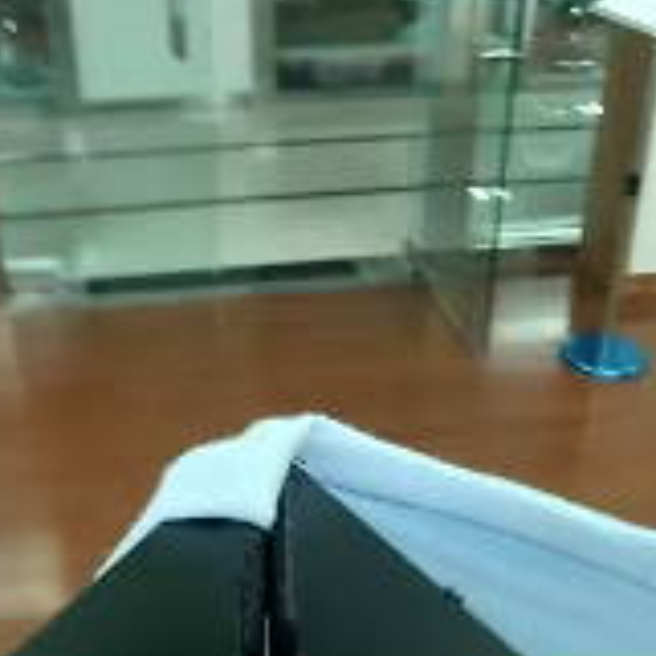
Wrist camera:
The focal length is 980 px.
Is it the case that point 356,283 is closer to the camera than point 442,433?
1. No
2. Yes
1.
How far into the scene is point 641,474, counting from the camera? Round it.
4 ft
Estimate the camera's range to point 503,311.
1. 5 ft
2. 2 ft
1.
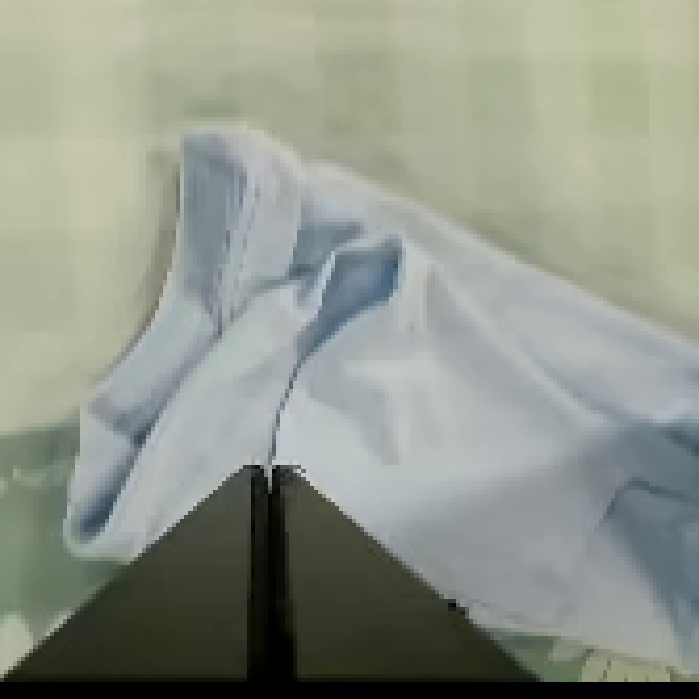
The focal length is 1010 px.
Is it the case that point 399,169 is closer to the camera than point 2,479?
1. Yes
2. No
2.
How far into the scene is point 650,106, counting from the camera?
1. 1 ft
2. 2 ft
2.
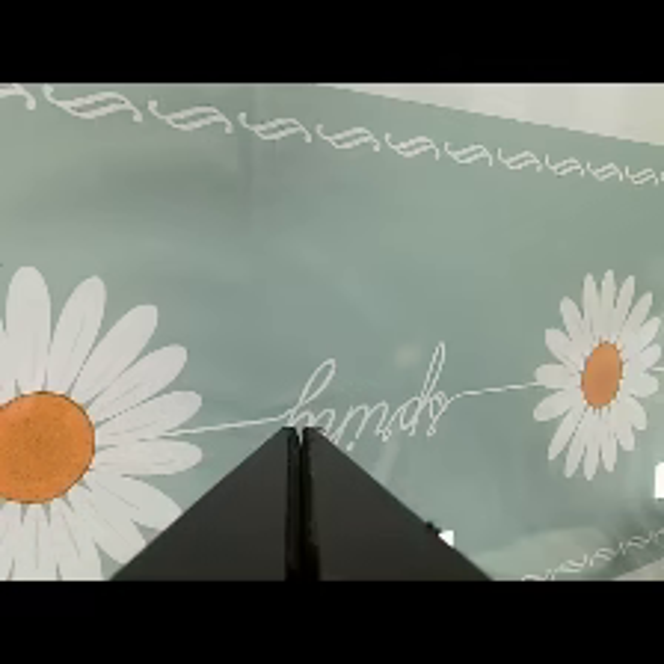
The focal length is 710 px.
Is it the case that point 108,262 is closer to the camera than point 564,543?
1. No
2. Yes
2.
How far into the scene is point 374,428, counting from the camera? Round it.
1 ft
